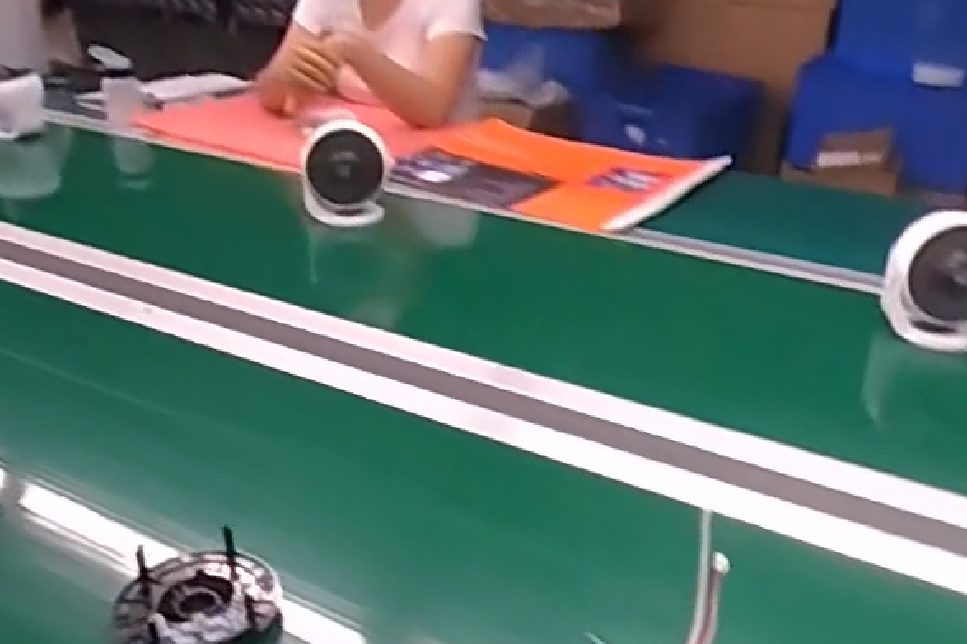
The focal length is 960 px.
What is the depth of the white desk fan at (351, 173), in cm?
132.8
